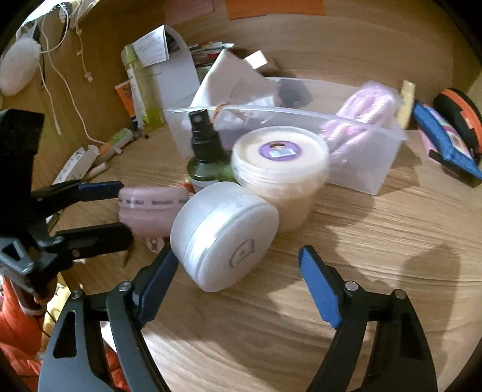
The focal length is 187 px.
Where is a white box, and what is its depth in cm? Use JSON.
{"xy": [224, 235], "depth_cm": 8.3}
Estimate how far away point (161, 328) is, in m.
0.104
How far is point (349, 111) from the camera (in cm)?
16.2
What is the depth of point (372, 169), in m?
0.137
